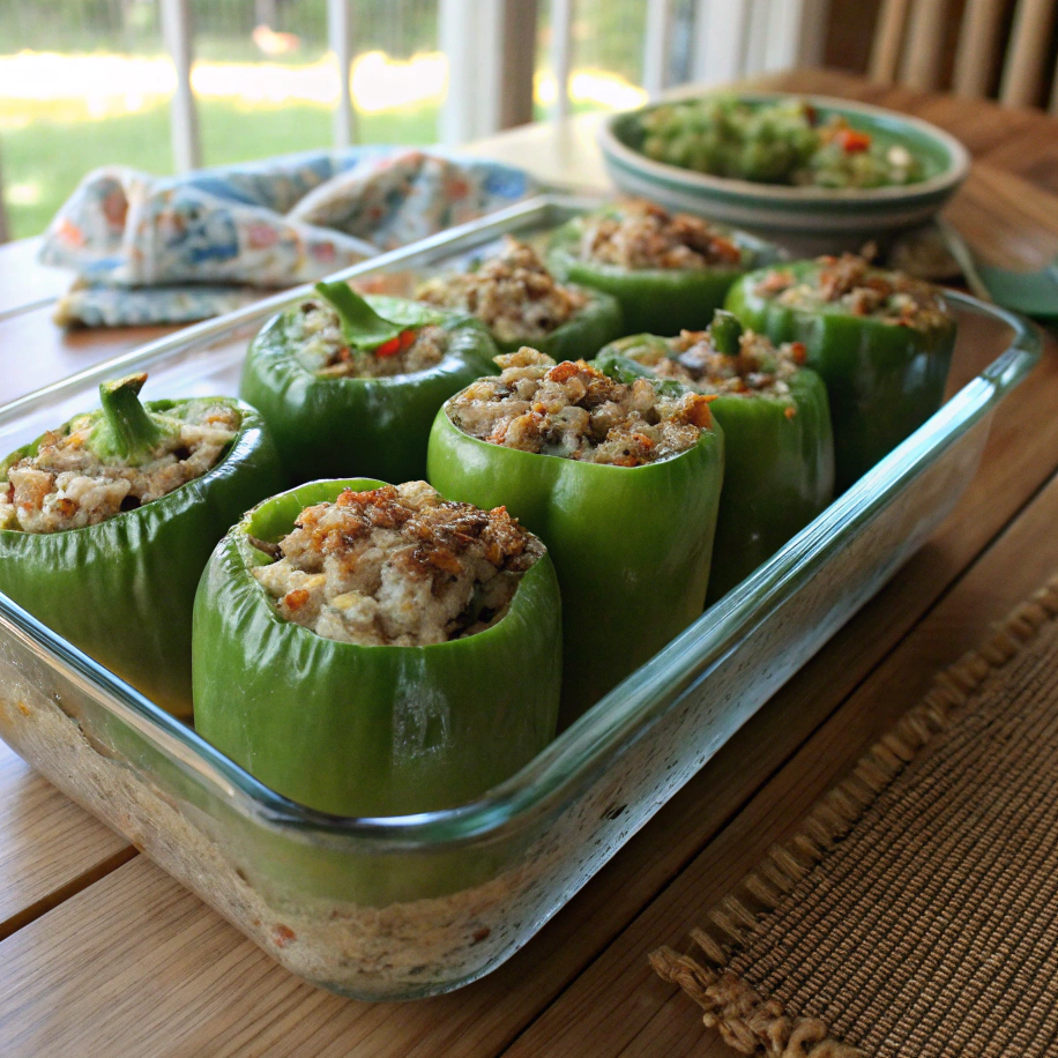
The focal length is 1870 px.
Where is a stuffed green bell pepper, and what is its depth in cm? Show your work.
Location: (595, 501)
Edge pixels: (516, 352), (665, 640)
Size in the image = sqrt((665 - 516)^2 + (640 - 352)^2) = 324 px
Actual size ≈ 9.0 cm
Distance = focal length * actual size / size in the image = 1870 * 9.0 / 324 = 51.9 cm
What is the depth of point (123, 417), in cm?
51.6
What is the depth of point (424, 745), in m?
0.455
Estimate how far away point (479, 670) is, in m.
0.457
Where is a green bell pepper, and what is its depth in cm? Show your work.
Location: (366, 692)
Edge pixels: (192, 649), (551, 730)
Size in the image = sqrt((551 - 192)^2 + (730 - 649)^2) = 368 px
Actual size ≈ 9.0 cm
Distance = focal length * actual size / size in the image = 1870 * 9.0 / 368 = 45.7 cm
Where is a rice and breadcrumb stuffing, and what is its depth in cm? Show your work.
Location: (397, 567)
Edge pixels: (253, 574), (544, 551)
Size in the image = sqrt((544 - 253)^2 + (574 - 551)^2) = 292 px
Actual size ≈ 7.4 cm
Distance = focal length * actual size / size in the image = 1870 * 7.4 / 292 = 47.4 cm
